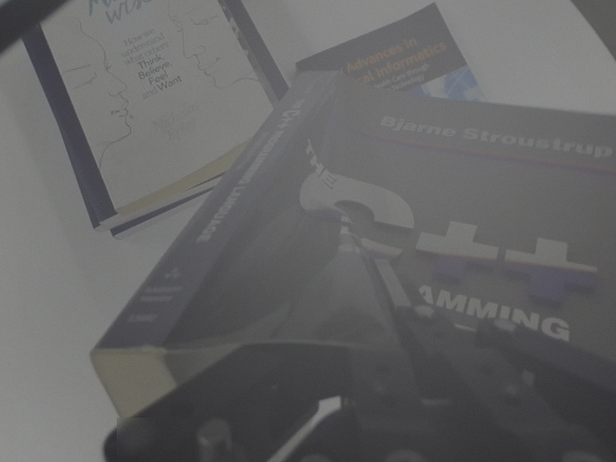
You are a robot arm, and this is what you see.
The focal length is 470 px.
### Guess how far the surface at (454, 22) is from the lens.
About 19.8 in

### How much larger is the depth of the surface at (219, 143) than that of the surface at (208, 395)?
About 11.2 in

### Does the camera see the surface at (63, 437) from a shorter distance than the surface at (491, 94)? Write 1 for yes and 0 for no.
1

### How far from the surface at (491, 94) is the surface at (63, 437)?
About 20.5 in

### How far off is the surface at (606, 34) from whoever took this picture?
About 21.7 in

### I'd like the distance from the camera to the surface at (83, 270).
About 17.3 in

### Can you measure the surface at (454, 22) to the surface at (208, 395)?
About 20.0 in

